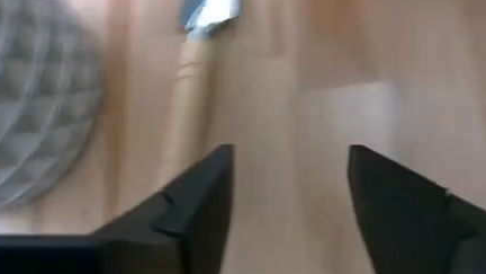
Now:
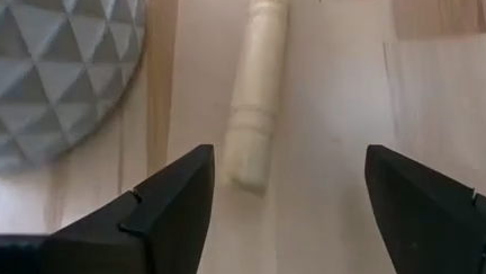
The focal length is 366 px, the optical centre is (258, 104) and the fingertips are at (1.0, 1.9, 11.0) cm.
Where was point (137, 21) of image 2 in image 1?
[93, 86]
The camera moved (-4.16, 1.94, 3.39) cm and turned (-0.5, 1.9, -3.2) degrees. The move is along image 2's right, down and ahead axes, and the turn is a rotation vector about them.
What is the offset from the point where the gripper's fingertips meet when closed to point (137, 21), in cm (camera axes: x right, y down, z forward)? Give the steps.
Same point in image 1: (93, 86)
Lens distortion: small
Corrected for the turn = (93, 86) rotated by (0.5, -1.9, 3.2) degrees = (79, 73)
Disparity in x = 79 - 137 = -58 px
Pixels from centre = 79 - 258 = -179 px
Depth = (focal length * move right - pixels from centre * move ahead) / disparity = (366 * (-4.16) - (-179) * 3.39) / (-58) = (-1522.56 - (-606.81)) / (-58) = -915.75 / (-58) = 15.8 cm
Right of the camera = (x - centre x) * depth / focal length = (137 - 258) * 15.8 / 366 = -5.2 cm
Down from the camera = (y - centre y) * depth / focal length = (21 - 104) * 15.8 / 366 = -3.6 cm
Offset = (right, down, depth) - fingertips = (-5.2, -3.6, 15.8) - (1.0, 1.9, 11.0) = (-6.2, -5.5, 4.8) cm
Would closing now pinch that exact spot? no
